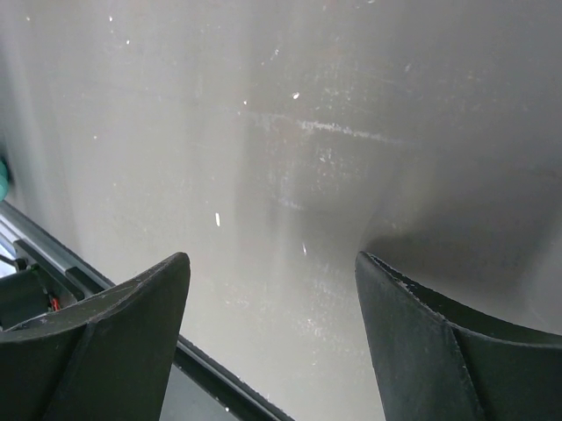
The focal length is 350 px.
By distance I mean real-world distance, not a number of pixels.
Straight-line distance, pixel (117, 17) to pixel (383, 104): 18.1 centimeters.
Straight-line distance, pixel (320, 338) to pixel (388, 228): 7.6 centimeters.
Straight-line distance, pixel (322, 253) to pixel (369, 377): 6.7 centimeters.
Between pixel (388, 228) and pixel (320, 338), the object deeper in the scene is pixel (320, 338).
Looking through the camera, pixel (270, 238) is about 18.3 centimeters away.
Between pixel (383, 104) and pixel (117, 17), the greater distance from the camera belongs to pixel (117, 17).
